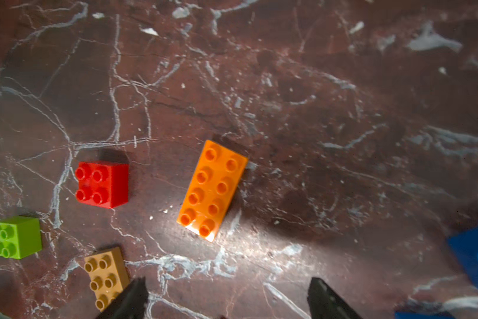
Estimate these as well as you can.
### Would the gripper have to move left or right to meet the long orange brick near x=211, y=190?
left

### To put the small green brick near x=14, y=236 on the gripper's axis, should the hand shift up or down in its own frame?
down

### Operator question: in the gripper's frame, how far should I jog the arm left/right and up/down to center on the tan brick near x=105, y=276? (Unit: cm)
left: 10.8cm and down: 6.6cm

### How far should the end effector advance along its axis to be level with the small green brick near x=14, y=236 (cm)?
approx. 7.7cm

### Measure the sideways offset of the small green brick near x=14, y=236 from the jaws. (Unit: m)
left: 0.199m

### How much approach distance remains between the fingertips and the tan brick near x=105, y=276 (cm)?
approx. 5.6cm

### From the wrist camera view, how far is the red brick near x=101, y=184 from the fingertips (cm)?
approx. 12.3cm

